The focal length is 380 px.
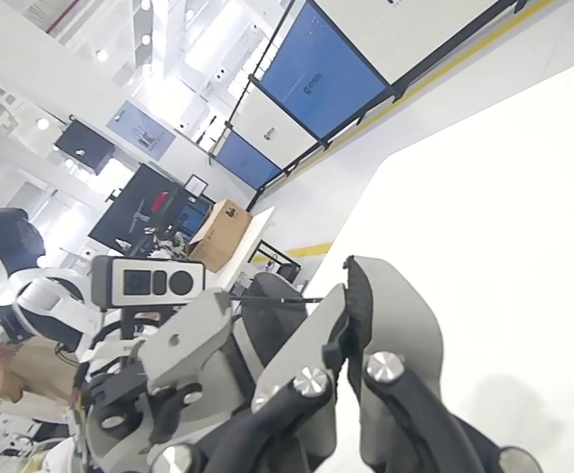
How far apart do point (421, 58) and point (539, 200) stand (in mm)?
2730

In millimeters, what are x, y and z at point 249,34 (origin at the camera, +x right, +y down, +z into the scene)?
(-347, -2527, 5157)

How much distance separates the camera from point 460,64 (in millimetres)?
2232

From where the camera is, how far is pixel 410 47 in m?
2.602

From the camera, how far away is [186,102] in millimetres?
5477

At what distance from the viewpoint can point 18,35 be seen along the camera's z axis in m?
4.668

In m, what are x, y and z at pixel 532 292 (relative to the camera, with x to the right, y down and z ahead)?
(0.201, 0.044, 0.252)

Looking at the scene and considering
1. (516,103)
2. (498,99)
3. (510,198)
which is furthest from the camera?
(498,99)

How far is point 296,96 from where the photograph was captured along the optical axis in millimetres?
3674

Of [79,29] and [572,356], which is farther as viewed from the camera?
[79,29]

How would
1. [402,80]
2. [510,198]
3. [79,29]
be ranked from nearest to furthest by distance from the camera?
[510,198] < [402,80] < [79,29]

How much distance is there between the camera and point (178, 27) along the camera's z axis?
5293 mm

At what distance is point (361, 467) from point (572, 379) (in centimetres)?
19.5

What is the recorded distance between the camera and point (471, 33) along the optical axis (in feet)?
7.483

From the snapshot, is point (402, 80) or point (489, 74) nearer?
point (489, 74)

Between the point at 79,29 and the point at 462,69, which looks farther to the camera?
the point at 79,29

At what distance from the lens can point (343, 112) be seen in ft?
11.426

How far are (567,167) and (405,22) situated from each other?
8.677ft

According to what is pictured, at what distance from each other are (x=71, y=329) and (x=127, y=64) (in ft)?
16.026

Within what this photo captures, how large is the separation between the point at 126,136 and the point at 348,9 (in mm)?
3458

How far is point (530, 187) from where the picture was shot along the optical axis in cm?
32.5

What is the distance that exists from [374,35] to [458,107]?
3.532 ft

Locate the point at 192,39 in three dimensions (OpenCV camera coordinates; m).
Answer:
(-1.081, -2.482, 5.360)
